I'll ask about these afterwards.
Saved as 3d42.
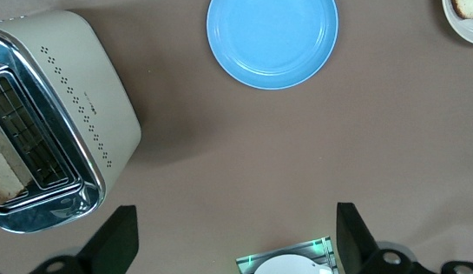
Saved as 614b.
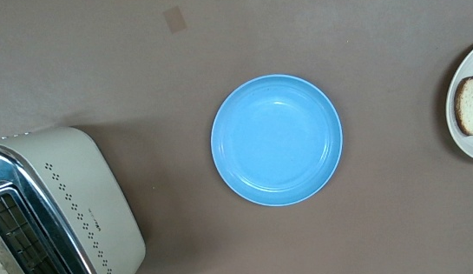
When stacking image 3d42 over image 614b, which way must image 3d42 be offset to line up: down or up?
Down.
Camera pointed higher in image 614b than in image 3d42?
Yes.
